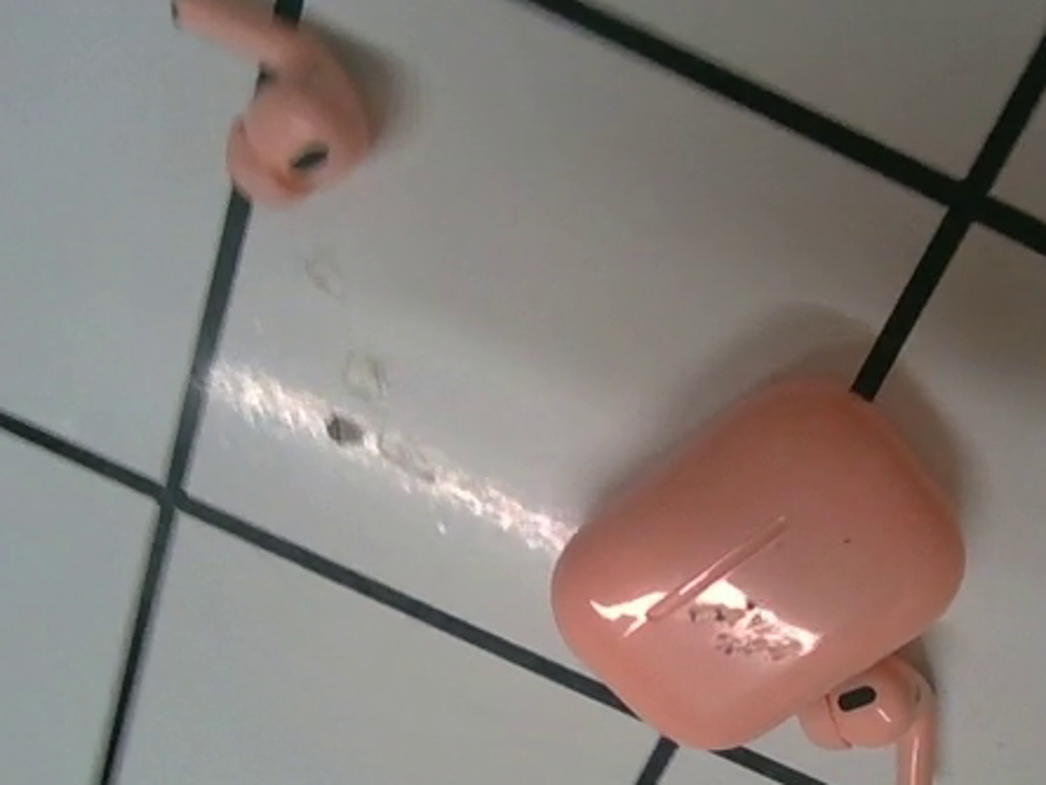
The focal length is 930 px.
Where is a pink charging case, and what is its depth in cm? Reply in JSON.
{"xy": [743, 593], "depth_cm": 13.4}
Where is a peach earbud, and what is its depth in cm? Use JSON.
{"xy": [299, 135], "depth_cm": 12.7}
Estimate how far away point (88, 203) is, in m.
0.146
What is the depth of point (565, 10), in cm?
12.8
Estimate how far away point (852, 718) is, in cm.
14.9
